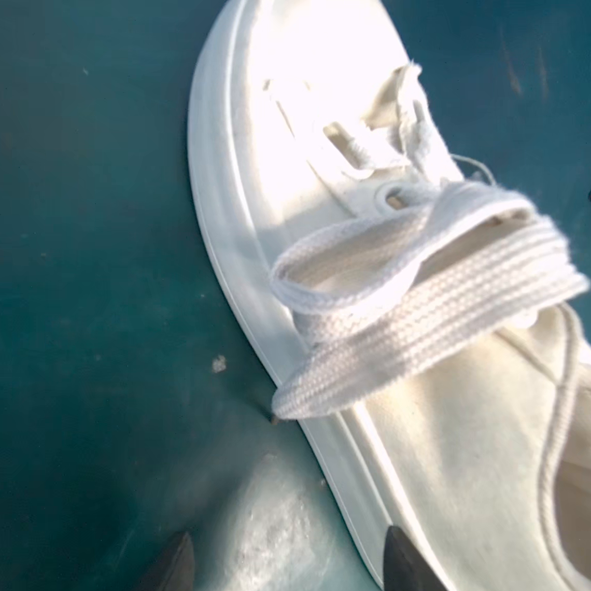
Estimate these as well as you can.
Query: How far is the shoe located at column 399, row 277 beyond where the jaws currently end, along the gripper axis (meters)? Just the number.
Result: 0.013
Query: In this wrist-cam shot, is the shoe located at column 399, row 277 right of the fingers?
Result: Yes
